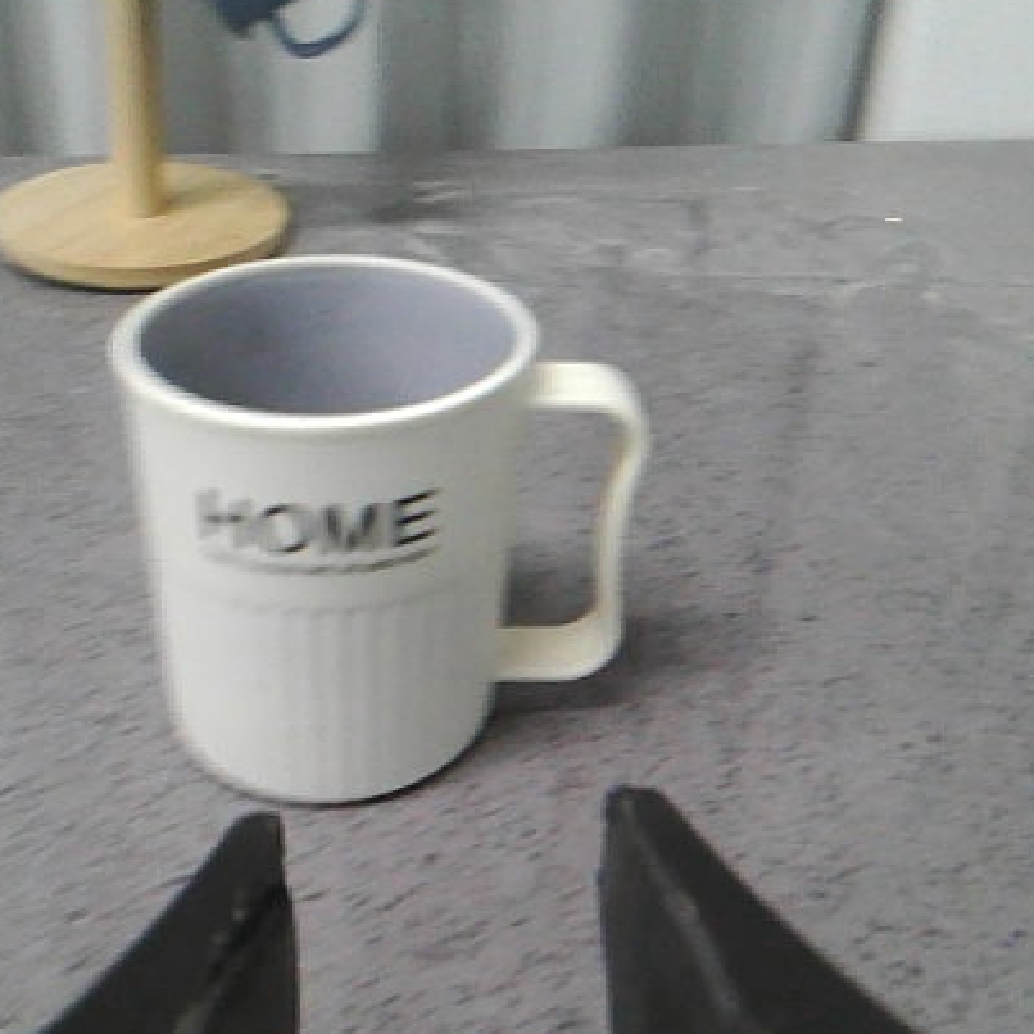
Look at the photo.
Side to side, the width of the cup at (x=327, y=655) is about 106 millimeters.
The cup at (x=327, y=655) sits 255 millimeters from the camera.
